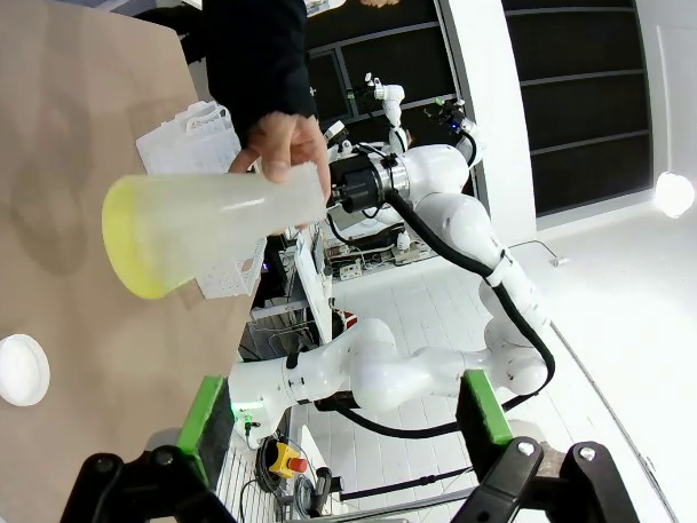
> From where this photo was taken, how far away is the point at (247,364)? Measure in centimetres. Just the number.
89.2
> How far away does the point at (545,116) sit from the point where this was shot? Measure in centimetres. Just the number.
425.2
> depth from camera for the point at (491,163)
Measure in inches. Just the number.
169.5
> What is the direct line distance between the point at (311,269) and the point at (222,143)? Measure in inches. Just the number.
62.3
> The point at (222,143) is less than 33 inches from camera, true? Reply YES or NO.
YES
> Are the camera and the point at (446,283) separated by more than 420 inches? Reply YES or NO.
NO
